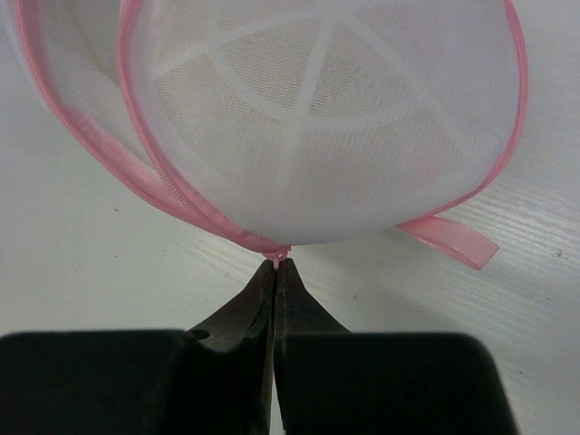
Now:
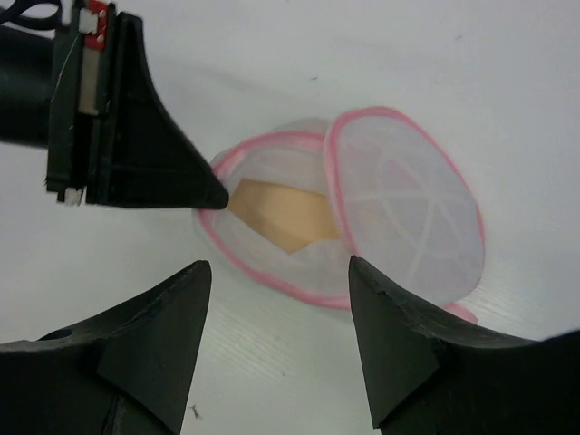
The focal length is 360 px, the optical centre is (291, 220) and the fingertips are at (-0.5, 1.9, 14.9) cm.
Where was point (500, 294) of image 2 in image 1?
[567, 190]
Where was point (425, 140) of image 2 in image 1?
out of view
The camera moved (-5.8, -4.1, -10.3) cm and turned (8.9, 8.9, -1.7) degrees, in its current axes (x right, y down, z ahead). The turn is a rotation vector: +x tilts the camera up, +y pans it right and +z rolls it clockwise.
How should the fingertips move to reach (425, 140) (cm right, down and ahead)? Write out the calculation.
In image 1: out of view, so can't triangulate
Depth ≈ 32.7 cm
Right of the camera = (x − centre x) × depth / focal length = (425 − 291) × 32.7 / 360 = 12.2 cm
Down from the camera = (y − centre y) × depth / focal length = (140 − 220) × 32.7 / 360 = -7.3 cm
Offset = (right, down, depth) − fingertips = (12.2, -7.3, 32.7) − (-0.5, 1.9, 14.9) = (12.7, -9.2, 17.8) cm
Would the fingertips close on that exact spot? no
